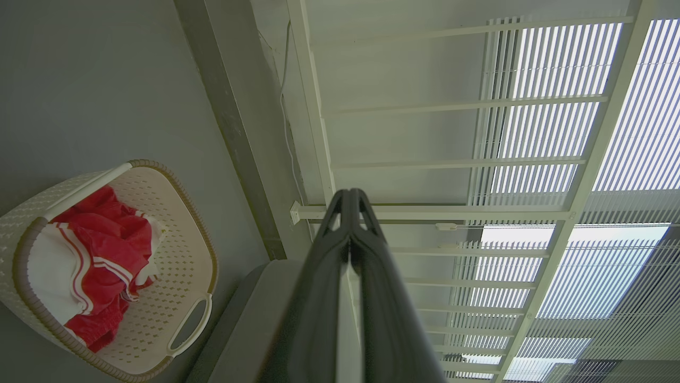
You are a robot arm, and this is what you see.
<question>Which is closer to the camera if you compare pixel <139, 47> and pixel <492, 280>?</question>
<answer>pixel <139, 47></answer>
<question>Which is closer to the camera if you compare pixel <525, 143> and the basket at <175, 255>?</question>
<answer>the basket at <175, 255></answer>
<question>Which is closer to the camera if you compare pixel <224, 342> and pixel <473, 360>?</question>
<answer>pixel <224, 342></answer>
